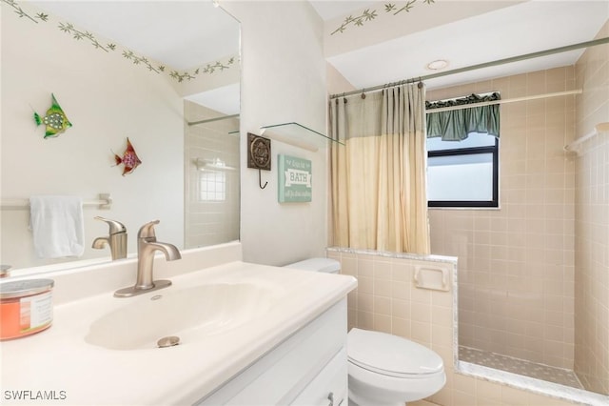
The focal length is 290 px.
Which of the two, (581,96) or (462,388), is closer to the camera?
(462,388)

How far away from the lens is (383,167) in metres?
1.85

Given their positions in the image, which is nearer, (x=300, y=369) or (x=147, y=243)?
(x=300, y=369)

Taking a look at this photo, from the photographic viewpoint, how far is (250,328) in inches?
22.3

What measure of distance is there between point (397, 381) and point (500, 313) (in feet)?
5.48

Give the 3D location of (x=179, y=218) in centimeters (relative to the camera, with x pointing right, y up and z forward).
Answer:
(-46, -6, 105)

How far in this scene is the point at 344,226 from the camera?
2.01 metres

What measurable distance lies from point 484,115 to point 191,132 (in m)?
2.31

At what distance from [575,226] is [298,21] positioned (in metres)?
2.41

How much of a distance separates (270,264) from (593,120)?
2.14 metres

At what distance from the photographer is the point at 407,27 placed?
1.71 m

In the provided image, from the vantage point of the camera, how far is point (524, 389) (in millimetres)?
1415

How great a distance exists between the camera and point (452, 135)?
2453 millimetres

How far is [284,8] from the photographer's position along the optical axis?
1.62 meters

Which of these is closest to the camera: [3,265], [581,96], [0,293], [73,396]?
[73,396]

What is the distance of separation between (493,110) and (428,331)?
182 centimetres

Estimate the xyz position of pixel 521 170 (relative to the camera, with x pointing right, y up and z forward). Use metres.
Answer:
(1.73, 0.26, 2.28)

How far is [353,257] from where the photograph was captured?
1.87 meters

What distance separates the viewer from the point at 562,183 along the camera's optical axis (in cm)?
214

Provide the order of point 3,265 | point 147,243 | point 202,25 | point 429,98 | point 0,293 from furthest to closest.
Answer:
point 429,98
point 202,25
point 147,243
point 3,265
point 0,293

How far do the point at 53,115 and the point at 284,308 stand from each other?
2.49ft

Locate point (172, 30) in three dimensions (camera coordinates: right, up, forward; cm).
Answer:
(-48, 63, 105)
